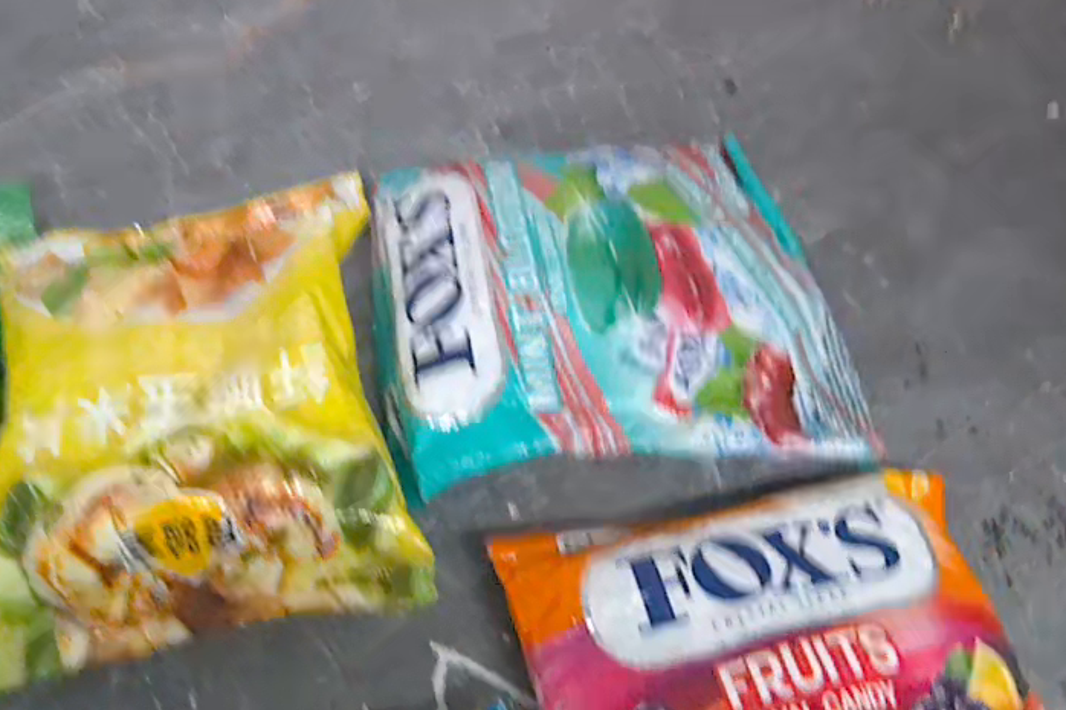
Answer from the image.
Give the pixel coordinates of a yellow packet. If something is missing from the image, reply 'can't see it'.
(194, 446)
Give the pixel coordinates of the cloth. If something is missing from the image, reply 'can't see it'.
can't see it
